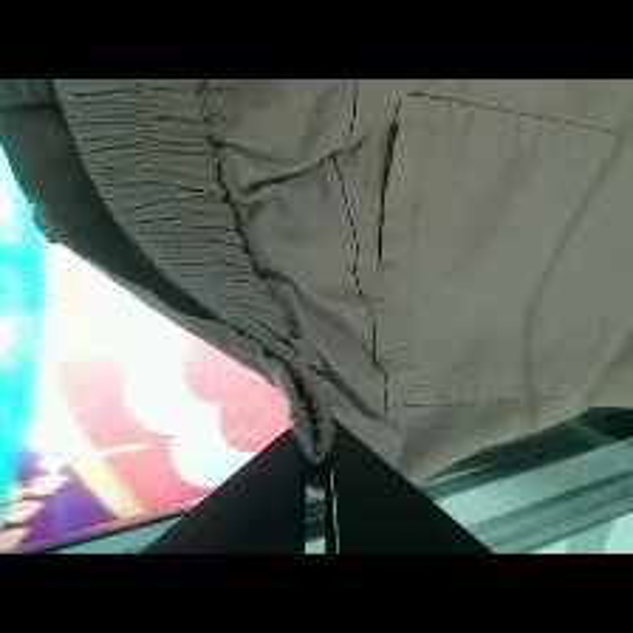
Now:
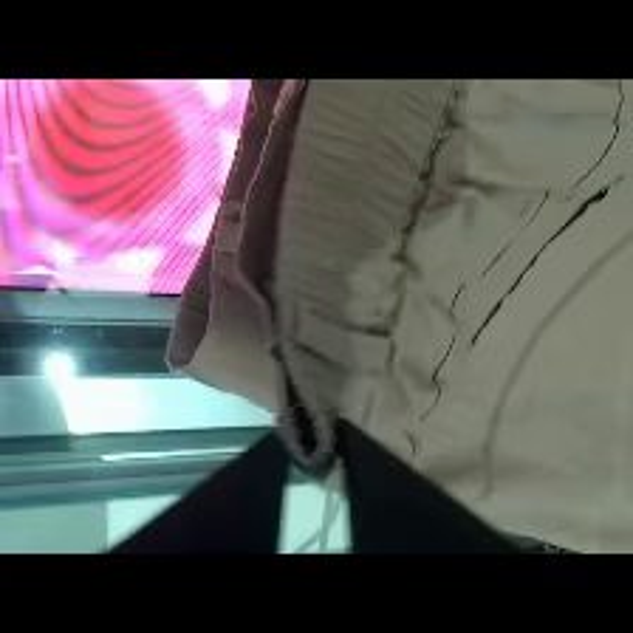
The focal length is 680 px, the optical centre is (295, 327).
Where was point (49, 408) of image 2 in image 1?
out of view
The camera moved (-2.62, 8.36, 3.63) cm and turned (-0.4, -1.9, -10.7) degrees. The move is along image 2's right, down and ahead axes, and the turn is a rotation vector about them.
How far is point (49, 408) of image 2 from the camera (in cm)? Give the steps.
In image 1: out of view, so can't triangulate
Depth by eye: about 25.6 cm
